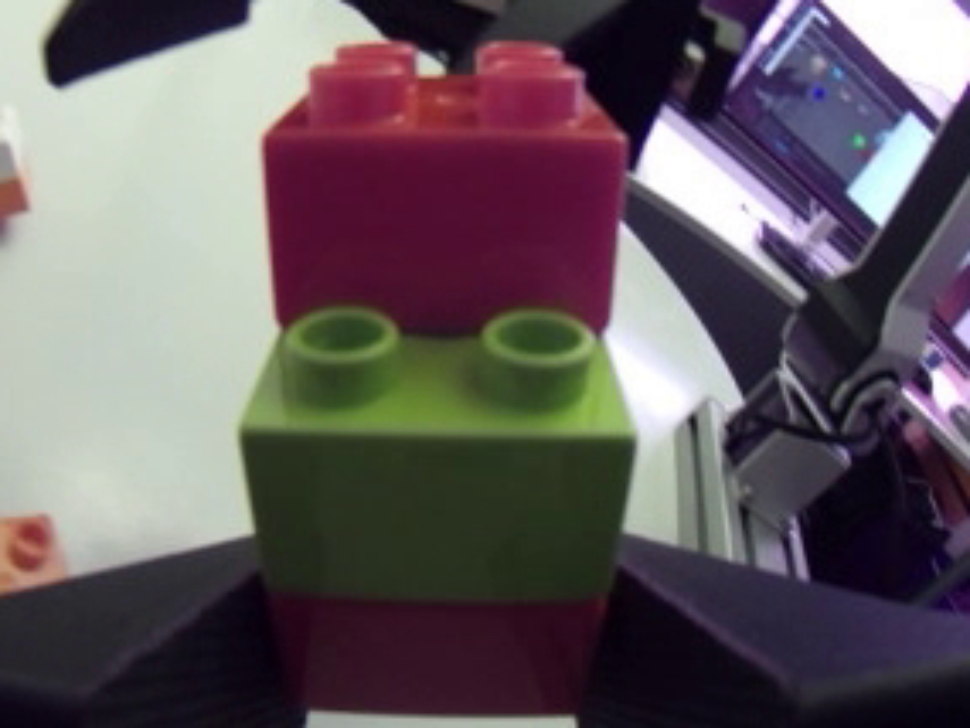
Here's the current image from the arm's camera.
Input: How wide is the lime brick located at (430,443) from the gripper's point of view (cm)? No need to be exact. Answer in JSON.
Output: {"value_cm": 3}
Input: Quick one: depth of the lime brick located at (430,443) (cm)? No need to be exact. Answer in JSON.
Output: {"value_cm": 7}
